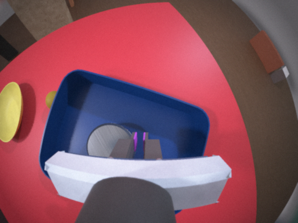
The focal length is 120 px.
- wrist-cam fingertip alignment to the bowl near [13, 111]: Left by 14.4 inches, then up by 1.0 inches
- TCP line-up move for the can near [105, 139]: Left by 2.3 inches, then down by 0.8 inches
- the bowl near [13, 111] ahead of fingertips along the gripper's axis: 1.8 inches
